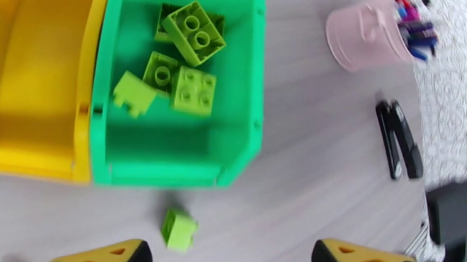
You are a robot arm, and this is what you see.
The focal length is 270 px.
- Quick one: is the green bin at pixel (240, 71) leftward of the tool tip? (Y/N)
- N
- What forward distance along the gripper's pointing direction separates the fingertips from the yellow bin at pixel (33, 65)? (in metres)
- Around 0.134 metres
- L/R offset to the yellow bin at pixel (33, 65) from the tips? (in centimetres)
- 17.4 centimetres to the left
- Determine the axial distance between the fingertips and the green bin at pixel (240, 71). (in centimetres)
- Around 14.3 centimetres
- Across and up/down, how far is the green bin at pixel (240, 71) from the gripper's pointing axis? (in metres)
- 0.012 metres to the right, 0.032 metres up
